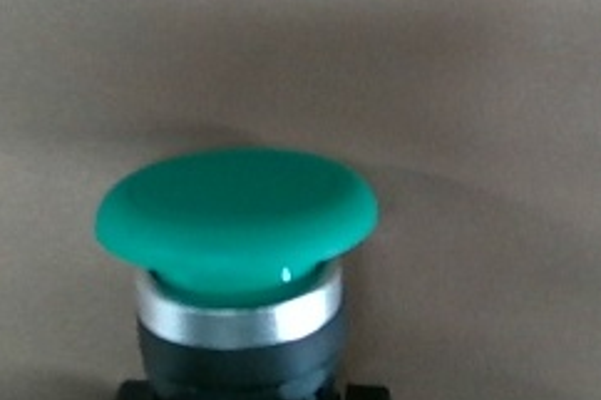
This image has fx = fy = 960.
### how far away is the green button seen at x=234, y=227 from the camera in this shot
12.4 cm

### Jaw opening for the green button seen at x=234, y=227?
3.7 cm

